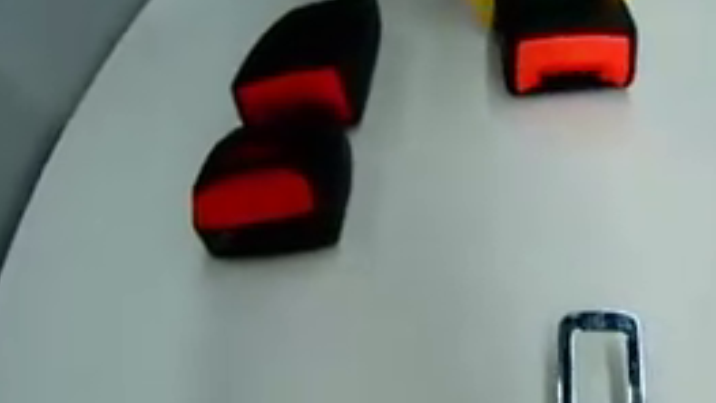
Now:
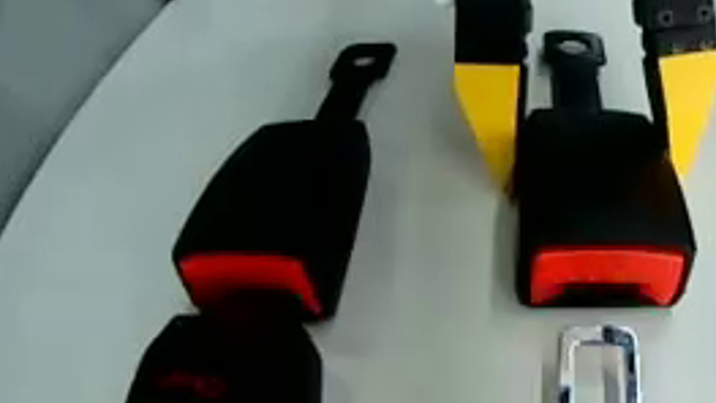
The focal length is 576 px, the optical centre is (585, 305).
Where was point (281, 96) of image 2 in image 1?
[298, 1]
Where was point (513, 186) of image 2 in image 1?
[495, 23]
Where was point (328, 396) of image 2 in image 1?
[356, 178]
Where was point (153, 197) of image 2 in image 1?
[196, 85]
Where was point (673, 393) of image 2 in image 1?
[633, 149]
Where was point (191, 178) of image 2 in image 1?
[228, 66]
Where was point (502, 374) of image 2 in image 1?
[494, 146]
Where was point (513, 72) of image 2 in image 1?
out of view
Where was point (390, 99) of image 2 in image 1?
out of view
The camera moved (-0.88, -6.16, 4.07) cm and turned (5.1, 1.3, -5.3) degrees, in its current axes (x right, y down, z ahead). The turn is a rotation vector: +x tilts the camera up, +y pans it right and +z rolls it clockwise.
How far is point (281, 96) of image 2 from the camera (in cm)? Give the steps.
Same point in image 1: (298, 1)
Lens distortion: too large to triangulate
Depth ~ 22.4 cm
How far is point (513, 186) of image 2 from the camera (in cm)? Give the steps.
Same point in image 1: (495, 23)
Lens distortion: too large to triangulate
Depth ~ 19.5 cm
